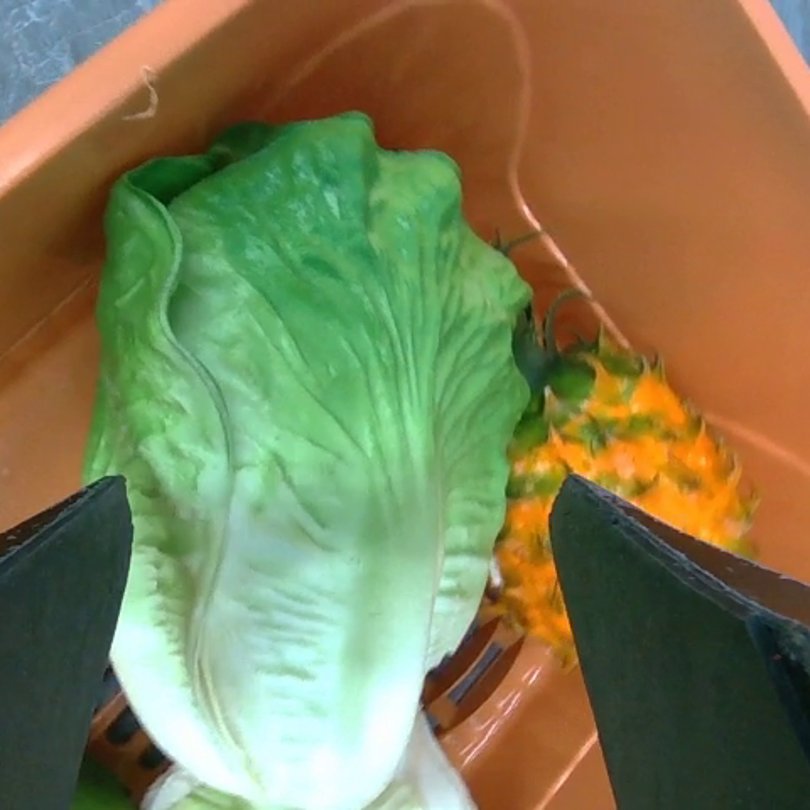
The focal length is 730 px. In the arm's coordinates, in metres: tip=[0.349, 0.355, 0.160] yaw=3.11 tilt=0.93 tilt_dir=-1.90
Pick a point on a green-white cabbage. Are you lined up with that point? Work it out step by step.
Green-white cabbage: at (311, 388)
Going straight down, the gripper lands at: (317, 482)
Error right in the image ~ -0.001 m
Error up in the image ~ 0.021 m
Image right, in the arm's axes = (cos(yaw), sin(yaw)) = (cos(3.11), sin(3.11)) = (-1.000, 0.032)
Image up, in the arm's axes = (-sin(yaw), cos(yaw)) = (-0.032, -1.000)
Move = error right * image right + error up * image up = -0.001 * (-1.000, 0.032) + 0.021 * (-0.032, -1.000) = (0.000, -0.021) m
Target = tip + move = (0.349, 0.355) + (0.000, -0.021) = (0.349, 0.334) m
Length of the move = sqrt(0.000**2 + (-0.021)**2) = 0.021 m
Lined up (within 0.02 m)? 0.021 >= 0.02, so no
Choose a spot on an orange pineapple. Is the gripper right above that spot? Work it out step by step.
Orange pineapple: at (631, 448)
Going straight down, the gripper lands at: (317, 482)
Error right in the image ~ 0.107 m
Error up in the image ~ 0.004 m
Image right, in the arm's axes = (cos(yaw), sin(yaw)) = (cos(3.11), sin(3.11)) = (-1.000, 0.032)
Image up, in the arm's axes = (-sin(yaw), cos(yaw)) = (-0.032, -1.000)
Move = error right * image right + error up * image up = 0.107 * (-1.000, 0.032) + 0.004 * (-0.032, -1.000) = (-0.107, -0.001) m
Target = tip + move = (0.349, 0.355) + (-0.107, -0.001) = (0.242, 0.354) m
Length of the move = sqrt((-0.107)**2 + (-0.001)**2) = 0.107 m
Lined up (within 0.02 m)? 0.107 >= 0.02, so no
